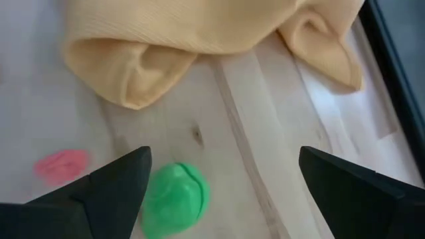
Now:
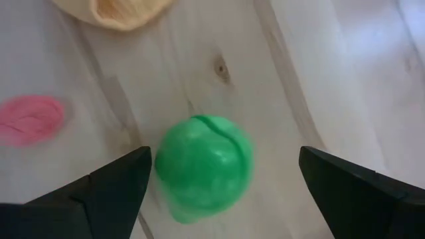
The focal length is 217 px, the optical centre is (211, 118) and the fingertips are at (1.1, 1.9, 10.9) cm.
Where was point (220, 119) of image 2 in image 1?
[192, 168]
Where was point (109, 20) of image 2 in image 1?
[129, 104]
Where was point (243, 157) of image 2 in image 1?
[203, 194]
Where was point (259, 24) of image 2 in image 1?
[223, 107]
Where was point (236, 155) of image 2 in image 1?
[199, 192]
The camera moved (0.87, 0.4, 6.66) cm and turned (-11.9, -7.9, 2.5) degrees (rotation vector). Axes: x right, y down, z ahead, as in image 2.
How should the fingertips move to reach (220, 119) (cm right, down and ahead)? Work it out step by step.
Match in image 1: (192, 168)
Lens distortion: small
Corrected for the turn = (192, 168) rotated by (11.9, 7.9, -2.5) degrees = (223, 122)
Parallax in x = 223 − 220 = 3 px, too small to triangulate
Depth ≈ 11.6 cm
Right of the camera = (x − centre x) × depth / focal length = (220 − 211) × 11.6 / 217 = 0.5 cm
Down from the camera = (y − centre y) × depth / focal length = (119 − 118) × 11.6 / 217 = 0.1 cm
Offset = (right, down, depth) − fingertips = (0.5, 0.1, 11.6) − (1.1, 1.9, 10.9) = (-0.6, -1.8, 0.7) cm
Is that point where the fingertips would close? maybe
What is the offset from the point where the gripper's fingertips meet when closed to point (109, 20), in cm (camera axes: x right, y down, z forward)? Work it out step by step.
Match in image 1: (129, 104)
Lens distortion: small
Corrected for the turn = (129, 104) rotated by (11.9, 7.9, -2.5) degrees = (158, 62)
Parallax in x = 158 − 109 = 49 px
Pixels from centre = 158 − 211 = -53 px
Depth = (focal length × move right − pixels from centre × move ahead) / parallax = (217 × 0.87 − (-53) × 6.66) / 49 = (188.79 − (-352.98)) / 49 = 541.77 / 49 = 11.1 cm
Right of the camera = (x − centre x) × depth / focal length = (109 − 211) × 11.1 / 217 = -5.2 cm
Down from the camera = (y − centre y) × depth / focal length = (20 − 118) × 11.1 / 217 = -5.0 cm
Offset = (right, down, depth) − fingertips = (-5.2, -5.0, 11.1) − (1.1, 1.9, 10.9) = (-6.3, -6.9, 0.2) cm
Is that point where the fingertips would close? no
